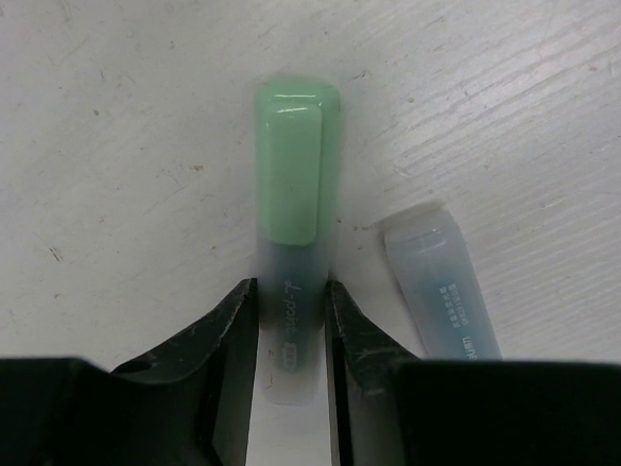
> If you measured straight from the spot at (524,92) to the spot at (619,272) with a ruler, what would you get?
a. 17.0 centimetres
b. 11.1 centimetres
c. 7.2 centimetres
c. 7.2 centimetres
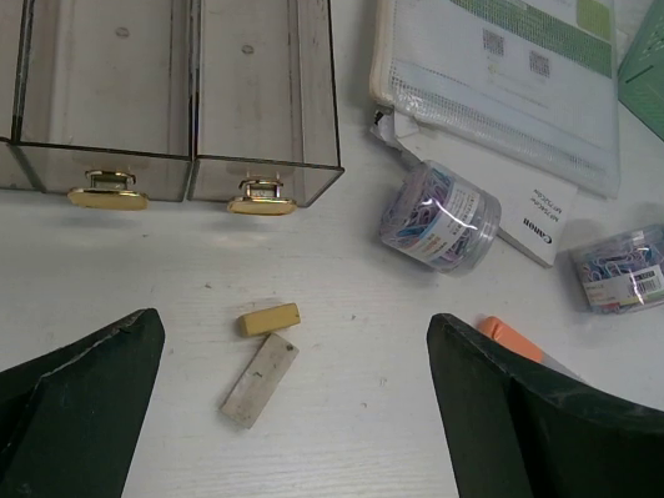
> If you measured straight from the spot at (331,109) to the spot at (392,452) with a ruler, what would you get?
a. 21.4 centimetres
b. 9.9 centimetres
a. 21.4 centimetres
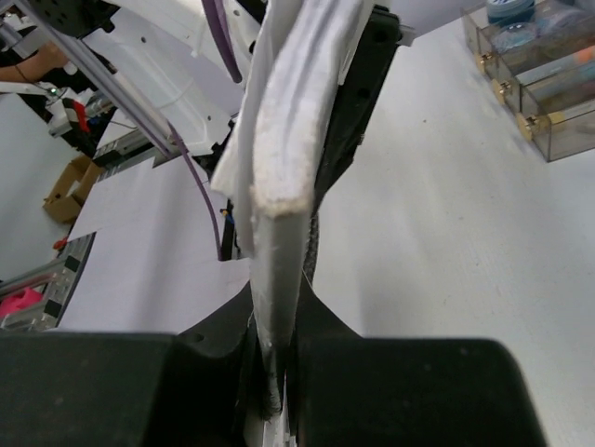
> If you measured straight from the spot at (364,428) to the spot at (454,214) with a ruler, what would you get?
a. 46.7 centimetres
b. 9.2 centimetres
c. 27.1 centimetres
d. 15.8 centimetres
a. 46.7 centimetres
